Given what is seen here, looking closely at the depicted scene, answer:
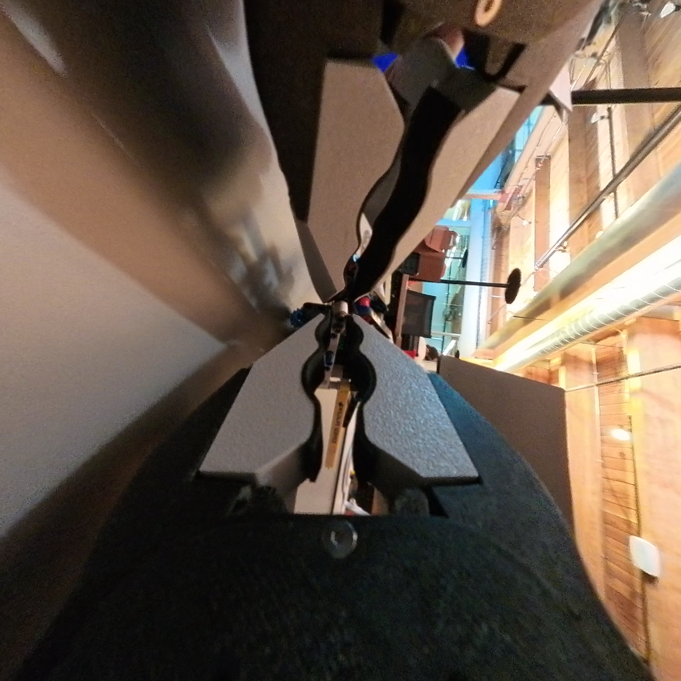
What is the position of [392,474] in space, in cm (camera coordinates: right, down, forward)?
(1.2, 3.2, 6.8)

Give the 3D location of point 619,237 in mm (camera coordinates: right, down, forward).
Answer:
(2655, -979, 2723)

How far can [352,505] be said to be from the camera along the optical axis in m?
0.55

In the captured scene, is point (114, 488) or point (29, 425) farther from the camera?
point (114, 488)

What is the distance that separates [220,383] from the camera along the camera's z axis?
0.402 feet

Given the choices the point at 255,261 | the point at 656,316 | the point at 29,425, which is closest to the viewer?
the point at 29,425

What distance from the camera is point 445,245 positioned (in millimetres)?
2216

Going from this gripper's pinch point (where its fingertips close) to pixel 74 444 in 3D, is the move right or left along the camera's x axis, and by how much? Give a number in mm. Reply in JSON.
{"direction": "left", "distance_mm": 64}

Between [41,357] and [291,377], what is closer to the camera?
[41,357]

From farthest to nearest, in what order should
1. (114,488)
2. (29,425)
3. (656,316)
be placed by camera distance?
1. (656,316)
2. (114,488)
3. (29,425)

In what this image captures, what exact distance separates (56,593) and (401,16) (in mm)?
152

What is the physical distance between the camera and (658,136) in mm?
2868

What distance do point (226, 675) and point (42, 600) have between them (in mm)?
64

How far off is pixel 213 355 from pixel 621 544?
493.5 centimetres

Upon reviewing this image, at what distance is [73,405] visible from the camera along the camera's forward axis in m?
0.07

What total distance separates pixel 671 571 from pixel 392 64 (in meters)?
4.05

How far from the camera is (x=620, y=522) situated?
126.69 inches

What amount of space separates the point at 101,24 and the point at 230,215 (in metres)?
0.06

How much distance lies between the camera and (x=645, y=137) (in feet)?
11.18

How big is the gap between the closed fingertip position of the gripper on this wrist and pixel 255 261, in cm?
4.9

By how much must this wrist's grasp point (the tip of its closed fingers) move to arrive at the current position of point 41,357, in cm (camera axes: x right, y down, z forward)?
(-6.3, 1.8, -9.2)

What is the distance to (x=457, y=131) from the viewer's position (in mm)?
87

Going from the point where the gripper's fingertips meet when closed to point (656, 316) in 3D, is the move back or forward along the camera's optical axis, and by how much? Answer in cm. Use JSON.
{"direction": "forward", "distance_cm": 278.0}

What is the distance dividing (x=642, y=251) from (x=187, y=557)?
4063 millimetres

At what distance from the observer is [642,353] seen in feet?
9.34

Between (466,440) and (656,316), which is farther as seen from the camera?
(656,316)

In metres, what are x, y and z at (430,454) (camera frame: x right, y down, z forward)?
(0.022, 0.027, 0.068)
